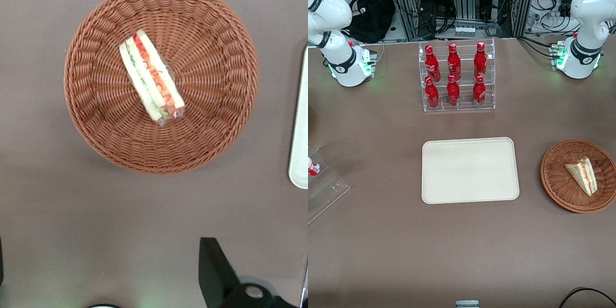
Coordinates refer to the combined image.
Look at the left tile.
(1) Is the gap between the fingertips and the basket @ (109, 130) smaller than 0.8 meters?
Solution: yes
